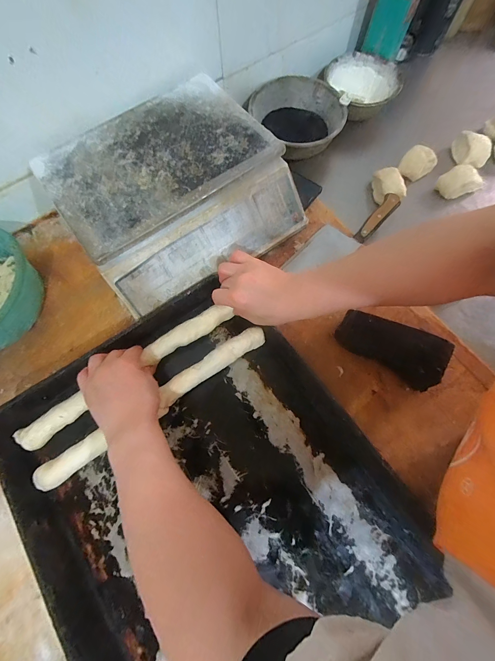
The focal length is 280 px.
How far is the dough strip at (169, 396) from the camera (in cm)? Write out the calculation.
Endpoints: (35, 486), (263, 331)
True span ≈ 40.4 cm
Span in the image = √((263 - 35)² + (486 - 331)²) = 276 px
Depth = focal length × true span / span in the image = 280 × 40.4 / 276 = 41.0 cm
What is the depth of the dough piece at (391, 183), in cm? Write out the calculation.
Endpoints: (394, 167), (401, 200)
True span ≈ 7.0 cm
Span in the image = √((401 - 394)² + (200 - 167)²) = 34 px
Depth = focal length × true span / span in the image = 280 × 7.0 / 34 = 57.6 cm
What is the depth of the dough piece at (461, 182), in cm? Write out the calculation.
Endpoints: (437, 193), (477, 170)
True span ≈ 9.5 cm
Span in the image = √((477 - 437)² + (193 - 170)²) = 46 px
Depth = focal length × true span / span in the image = 280 × 9.5 / 46 = 57.8 cm
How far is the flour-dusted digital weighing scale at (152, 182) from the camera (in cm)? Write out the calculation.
Endpoints: (78, 242), (277, 138)
True span ≈ 37.9 cm
Span in the image = √((277 - 78)² + (242 - 138)²) = 225 px
Depth = focal length × true span / span in the image = 280 × 37.9 / 225 = 47.2 cm
